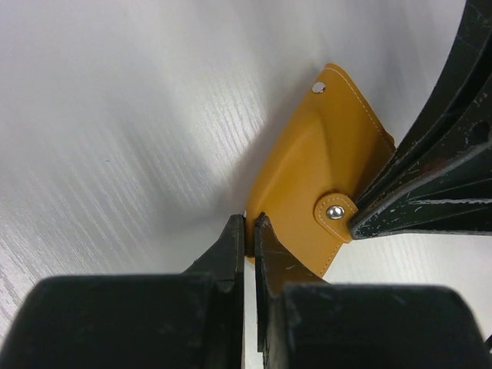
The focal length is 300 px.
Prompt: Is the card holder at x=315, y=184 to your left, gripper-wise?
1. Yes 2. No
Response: 2. No

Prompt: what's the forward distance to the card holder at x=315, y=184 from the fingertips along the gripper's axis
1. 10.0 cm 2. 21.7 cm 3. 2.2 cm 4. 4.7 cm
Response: 3. 2.2 cm

